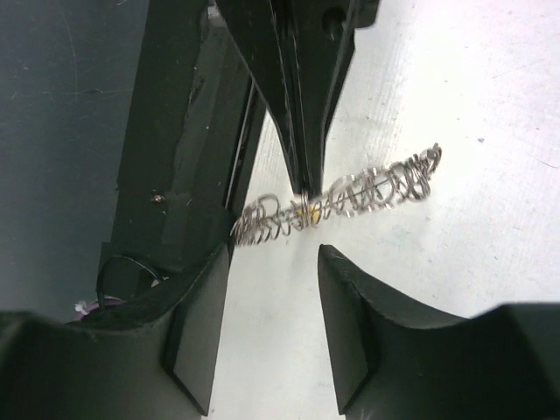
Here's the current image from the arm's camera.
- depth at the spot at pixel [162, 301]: 85 millimeters.
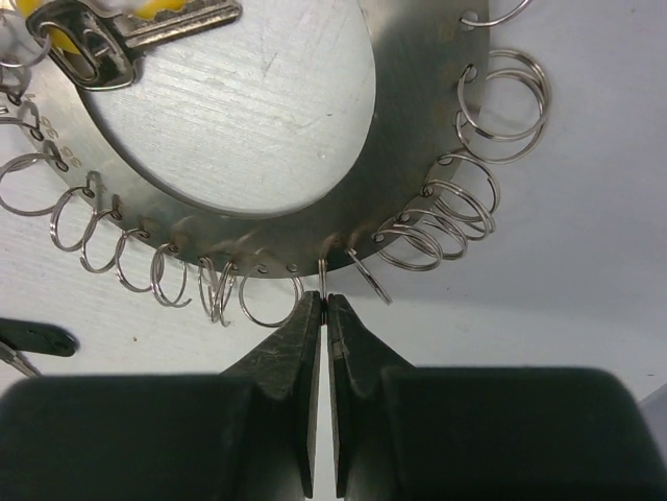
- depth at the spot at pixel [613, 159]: 113 millimeters.
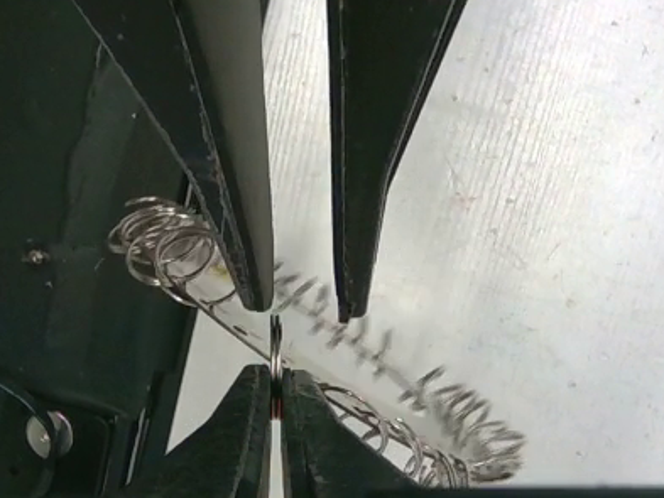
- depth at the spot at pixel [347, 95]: 109 millimeters.
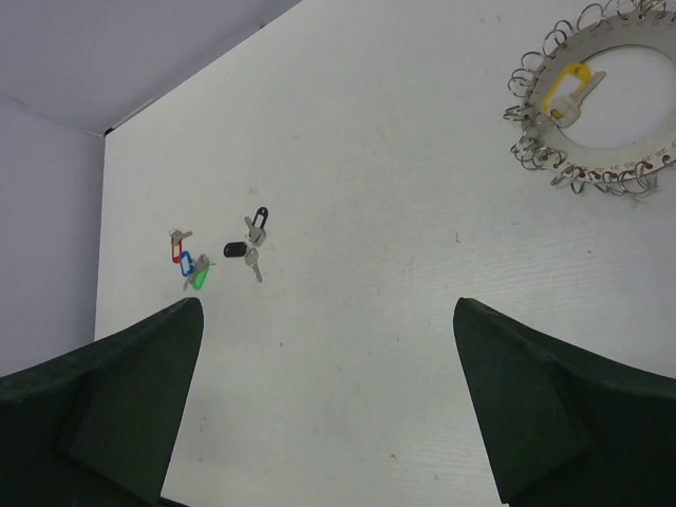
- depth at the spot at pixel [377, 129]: 478 millimeters.
